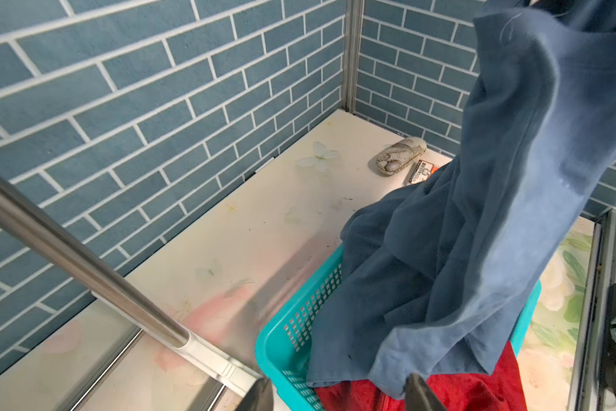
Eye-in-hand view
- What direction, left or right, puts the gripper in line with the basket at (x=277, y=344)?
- Left
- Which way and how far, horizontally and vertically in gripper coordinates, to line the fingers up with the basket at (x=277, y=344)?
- 79 millimeters to the left and 200 millimeters down
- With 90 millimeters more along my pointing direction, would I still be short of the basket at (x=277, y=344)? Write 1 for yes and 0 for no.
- 1
